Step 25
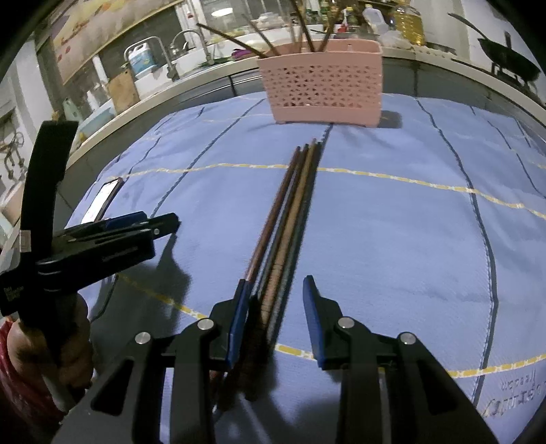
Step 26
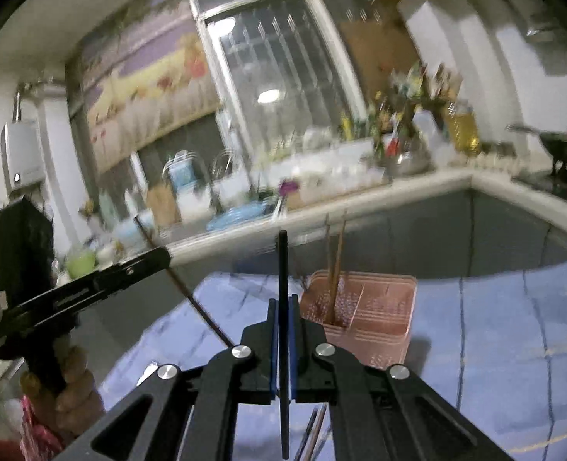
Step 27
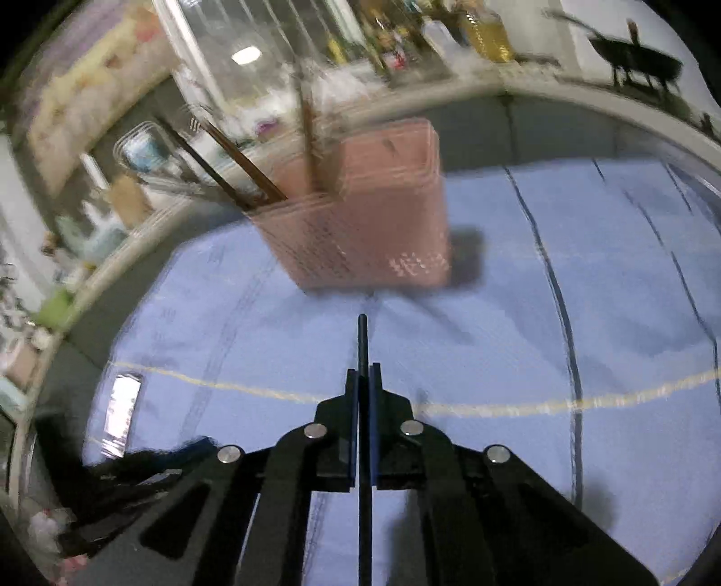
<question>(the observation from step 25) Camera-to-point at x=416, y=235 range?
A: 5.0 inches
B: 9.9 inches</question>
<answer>A: 5.0 inches</answer>
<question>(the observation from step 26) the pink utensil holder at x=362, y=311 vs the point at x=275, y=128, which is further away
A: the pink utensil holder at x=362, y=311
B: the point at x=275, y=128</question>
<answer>B: the point at x=275, y=128</answer>
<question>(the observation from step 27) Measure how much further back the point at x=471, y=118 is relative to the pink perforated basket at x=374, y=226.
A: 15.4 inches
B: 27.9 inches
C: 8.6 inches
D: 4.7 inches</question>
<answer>A: 15.4 inches</answer>
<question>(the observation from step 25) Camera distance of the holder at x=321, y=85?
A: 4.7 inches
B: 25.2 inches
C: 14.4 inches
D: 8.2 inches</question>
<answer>D: 8.2 inches</answer>
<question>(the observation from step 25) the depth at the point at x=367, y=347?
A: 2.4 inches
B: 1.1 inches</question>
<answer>A: 2.4 inches</answer>
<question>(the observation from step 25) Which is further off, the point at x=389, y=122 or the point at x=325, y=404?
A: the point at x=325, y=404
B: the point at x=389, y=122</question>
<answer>B: the point at x=389, y=122</answer>
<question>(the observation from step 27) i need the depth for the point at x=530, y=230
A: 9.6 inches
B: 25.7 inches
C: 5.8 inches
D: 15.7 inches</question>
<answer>A: 9.6 inches</answer>
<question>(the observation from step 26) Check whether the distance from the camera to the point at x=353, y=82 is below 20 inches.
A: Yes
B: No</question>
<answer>B: No</answer>
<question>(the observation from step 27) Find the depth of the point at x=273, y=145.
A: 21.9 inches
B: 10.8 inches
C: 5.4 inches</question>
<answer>A: 21.9 inches</answer>
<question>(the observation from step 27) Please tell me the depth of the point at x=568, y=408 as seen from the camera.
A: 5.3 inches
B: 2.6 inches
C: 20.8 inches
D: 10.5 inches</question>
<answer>A: 5.3 inches</answer>
